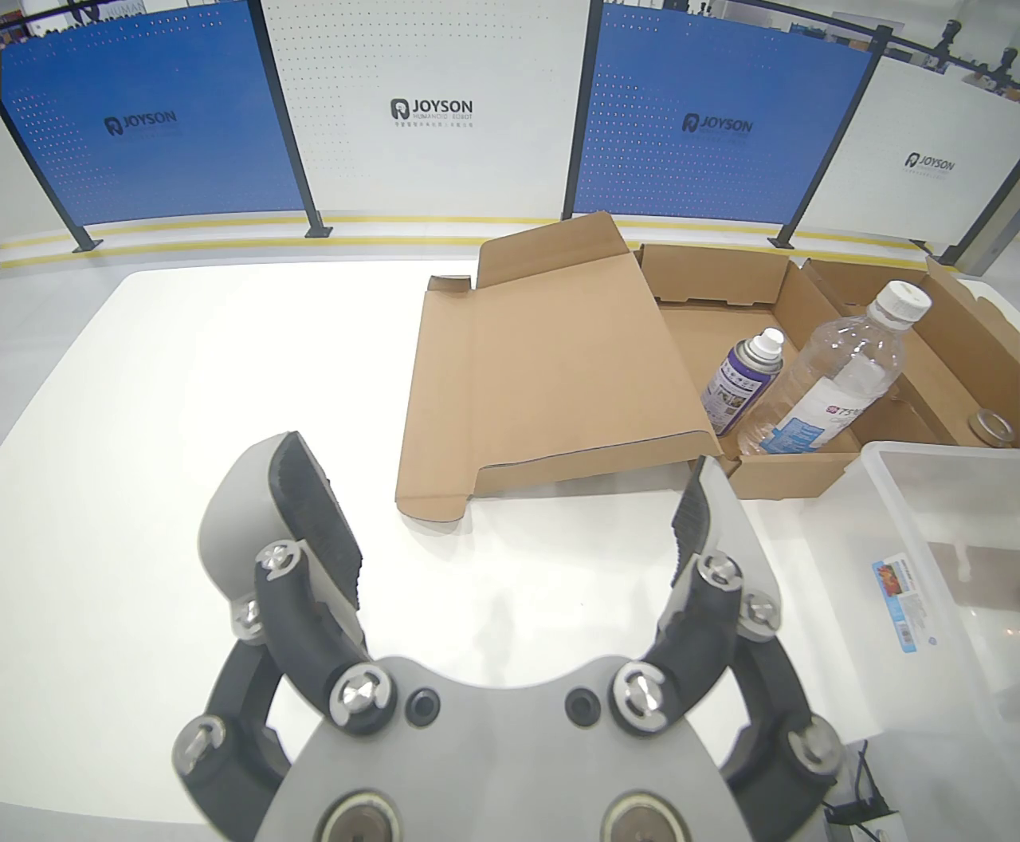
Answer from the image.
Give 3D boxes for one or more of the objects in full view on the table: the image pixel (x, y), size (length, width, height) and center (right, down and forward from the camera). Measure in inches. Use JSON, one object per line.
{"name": "cardboard box", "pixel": [561, 361], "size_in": [13.7, 10.1, 3.2], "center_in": [1.0, -3.1, 15.6]}

